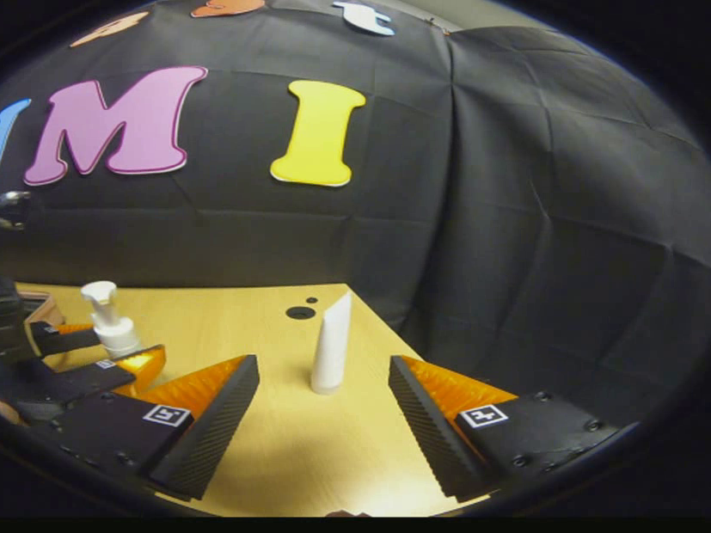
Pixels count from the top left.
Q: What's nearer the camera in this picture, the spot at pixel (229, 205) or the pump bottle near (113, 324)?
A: the pump bottle near (113, 324)
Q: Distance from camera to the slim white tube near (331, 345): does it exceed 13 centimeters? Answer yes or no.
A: yes
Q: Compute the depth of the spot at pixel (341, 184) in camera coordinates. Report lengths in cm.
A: approximately 52 centimeters
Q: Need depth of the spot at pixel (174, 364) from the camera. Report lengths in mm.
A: approximately 283 millimeters
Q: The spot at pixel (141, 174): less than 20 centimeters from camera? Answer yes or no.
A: no
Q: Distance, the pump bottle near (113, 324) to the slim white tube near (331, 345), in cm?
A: approximately 22 centimeters
